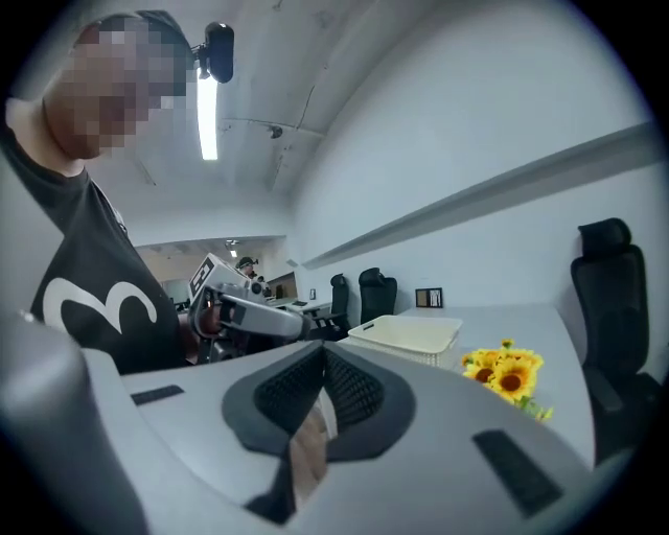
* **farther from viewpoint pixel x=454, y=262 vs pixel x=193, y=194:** Pixel x=193, y=194.
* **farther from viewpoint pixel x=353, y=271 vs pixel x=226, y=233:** Pixel x=226, y=233.
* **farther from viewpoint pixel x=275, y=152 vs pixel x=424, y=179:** Pixel x=275, y=152.
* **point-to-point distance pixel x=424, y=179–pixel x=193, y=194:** 342 cm.
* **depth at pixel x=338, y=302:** 193 cm.
